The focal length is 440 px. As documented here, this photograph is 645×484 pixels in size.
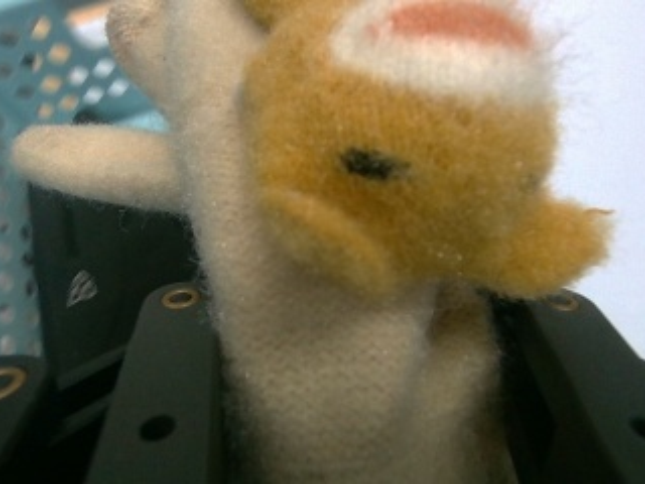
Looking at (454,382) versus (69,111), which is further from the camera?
(69,111)

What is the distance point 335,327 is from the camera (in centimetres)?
6.7

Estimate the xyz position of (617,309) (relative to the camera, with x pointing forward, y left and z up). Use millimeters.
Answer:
(211, -142, -33)

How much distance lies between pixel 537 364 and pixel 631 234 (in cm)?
19.8

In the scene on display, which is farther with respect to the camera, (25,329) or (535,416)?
(25,329)

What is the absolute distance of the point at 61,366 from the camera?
191 mm

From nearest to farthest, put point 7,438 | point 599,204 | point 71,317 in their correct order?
1. point 7,438
2. point 71,317
3. point 599,204

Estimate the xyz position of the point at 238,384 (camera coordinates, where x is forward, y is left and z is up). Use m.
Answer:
(0.068, 0.013, -0.022)

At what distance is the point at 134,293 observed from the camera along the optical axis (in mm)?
194

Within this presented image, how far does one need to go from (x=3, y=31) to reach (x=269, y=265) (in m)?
0.213

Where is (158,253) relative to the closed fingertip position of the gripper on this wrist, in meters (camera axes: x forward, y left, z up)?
(0.089, 0.084, -0.003)

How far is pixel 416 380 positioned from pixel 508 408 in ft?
0.063

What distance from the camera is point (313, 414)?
67mm

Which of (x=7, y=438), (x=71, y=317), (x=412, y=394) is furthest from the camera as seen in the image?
(x=71, y=317)

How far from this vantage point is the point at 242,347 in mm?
69

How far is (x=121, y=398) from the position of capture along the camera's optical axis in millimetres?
57

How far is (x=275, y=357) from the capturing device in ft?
0.222

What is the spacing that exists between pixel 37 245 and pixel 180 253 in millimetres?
74

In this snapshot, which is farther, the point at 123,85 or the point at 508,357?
the point at 123,85

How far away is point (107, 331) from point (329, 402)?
0.514 ft

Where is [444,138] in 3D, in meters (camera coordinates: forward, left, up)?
(0.054, -0.015, 0.013)

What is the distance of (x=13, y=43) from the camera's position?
0.203 meters

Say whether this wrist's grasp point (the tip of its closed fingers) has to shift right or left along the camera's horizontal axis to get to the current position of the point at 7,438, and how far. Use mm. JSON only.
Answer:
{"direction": "left", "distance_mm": 44}

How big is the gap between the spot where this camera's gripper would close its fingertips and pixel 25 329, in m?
0.173

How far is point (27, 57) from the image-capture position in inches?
8.28

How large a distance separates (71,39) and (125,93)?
38 millimetres

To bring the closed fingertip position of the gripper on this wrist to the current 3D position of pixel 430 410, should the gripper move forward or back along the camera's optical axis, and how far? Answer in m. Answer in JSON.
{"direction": "back", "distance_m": 0.040}
